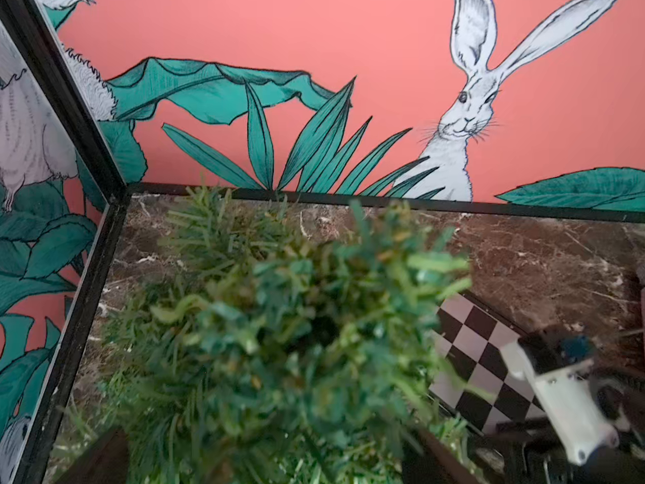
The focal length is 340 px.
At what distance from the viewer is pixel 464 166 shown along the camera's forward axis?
1.907 ft

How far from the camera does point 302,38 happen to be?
40.0cm

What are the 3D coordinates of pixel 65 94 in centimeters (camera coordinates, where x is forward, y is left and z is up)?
(38.8, 32.7, 17.6)

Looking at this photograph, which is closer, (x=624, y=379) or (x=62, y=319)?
(x=624, y=379)

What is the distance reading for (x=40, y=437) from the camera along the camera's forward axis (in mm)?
372

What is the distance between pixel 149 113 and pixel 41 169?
15.7 centimetres

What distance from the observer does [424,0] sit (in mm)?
386

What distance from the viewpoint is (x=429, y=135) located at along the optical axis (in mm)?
528

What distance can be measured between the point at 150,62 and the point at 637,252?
741mm

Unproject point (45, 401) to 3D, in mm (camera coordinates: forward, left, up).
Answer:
(396, 370, -200)

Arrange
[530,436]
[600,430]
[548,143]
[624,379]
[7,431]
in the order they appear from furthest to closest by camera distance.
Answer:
[548,143] → [7,431] → [530,436] → [600,430] → [624,379]

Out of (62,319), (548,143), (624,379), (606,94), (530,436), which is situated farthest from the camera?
(548,143)

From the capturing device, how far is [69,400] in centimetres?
36.3

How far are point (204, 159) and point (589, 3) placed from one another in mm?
485

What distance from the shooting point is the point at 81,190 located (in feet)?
1.57

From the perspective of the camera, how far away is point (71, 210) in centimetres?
45.2

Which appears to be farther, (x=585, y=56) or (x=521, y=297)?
(x=521, y=297)

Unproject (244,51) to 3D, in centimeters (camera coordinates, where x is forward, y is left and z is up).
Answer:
(40.2, 9.5, 21.3)

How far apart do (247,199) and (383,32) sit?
0.988 feet

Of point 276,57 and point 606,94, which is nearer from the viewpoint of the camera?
point 276,57

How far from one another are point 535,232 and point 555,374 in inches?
13.87

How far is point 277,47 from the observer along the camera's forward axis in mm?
405

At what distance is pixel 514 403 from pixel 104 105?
0.62 metres
